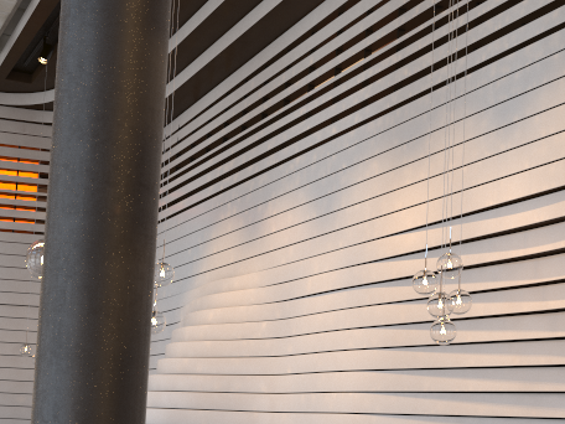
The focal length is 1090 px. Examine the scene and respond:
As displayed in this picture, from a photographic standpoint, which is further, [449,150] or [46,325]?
[449,150]

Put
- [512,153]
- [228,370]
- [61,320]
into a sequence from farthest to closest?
[228,370] → [512,153] → [61,320]

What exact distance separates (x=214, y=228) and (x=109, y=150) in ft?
29.6

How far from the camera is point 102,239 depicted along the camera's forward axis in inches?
141

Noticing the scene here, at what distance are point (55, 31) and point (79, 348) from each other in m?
11.1

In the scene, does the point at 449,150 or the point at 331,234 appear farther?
the point at 331,234

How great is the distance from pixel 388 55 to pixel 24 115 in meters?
8.21

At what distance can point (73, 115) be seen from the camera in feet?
12.0

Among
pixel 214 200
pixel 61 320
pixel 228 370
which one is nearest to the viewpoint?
pixel 61 320

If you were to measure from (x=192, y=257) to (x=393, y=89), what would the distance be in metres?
4.71

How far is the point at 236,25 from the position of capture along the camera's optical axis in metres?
12.0

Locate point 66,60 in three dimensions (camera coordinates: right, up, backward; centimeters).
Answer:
(-72, 50, -374)

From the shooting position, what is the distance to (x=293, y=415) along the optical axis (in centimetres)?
1006

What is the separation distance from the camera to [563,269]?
713 cm

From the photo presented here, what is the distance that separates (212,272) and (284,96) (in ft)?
7.63

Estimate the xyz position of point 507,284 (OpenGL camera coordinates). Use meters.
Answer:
(1.58, -0.51, -7.63)

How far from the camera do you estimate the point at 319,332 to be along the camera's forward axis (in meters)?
9.93

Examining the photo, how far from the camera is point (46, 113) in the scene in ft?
53.6

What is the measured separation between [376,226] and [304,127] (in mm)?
1933

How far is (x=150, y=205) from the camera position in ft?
12.1

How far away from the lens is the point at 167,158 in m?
15.1

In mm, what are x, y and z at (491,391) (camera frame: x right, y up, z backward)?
(1538, -1316, -7917)

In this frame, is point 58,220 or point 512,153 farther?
point 512,153
